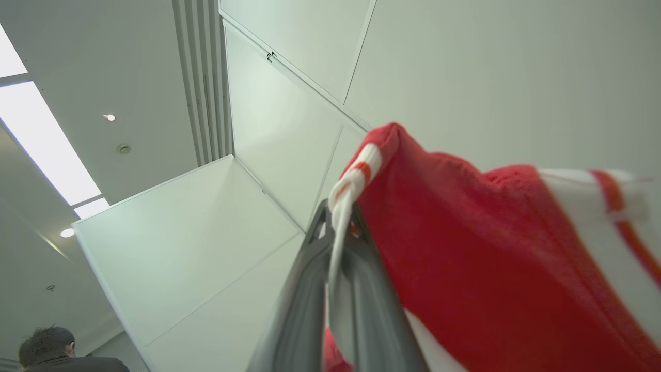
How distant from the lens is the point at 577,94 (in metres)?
0.46

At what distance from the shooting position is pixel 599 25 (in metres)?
0.40

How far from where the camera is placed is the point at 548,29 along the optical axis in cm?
44.8

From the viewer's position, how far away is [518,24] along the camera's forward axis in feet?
1.55

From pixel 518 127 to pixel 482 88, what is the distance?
11.6 centimetres

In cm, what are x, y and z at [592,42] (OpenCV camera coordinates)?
(45.8, -24.9, 41.5)

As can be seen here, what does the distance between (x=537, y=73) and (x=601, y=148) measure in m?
0.19

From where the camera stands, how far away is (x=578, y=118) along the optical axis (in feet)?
1.56

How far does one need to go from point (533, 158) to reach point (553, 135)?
6.3cm

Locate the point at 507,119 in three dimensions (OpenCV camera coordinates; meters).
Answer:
(0.398, -0.147, 0.559)

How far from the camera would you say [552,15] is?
435 millimetres

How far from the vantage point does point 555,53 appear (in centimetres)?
45.7

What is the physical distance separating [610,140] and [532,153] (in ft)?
0.43

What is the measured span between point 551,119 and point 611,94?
3.85 inches

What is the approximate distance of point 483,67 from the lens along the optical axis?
547 mm

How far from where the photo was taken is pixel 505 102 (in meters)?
0.55

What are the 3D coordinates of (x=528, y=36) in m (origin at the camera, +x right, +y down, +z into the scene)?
(0.384, -0.286, 0.474)
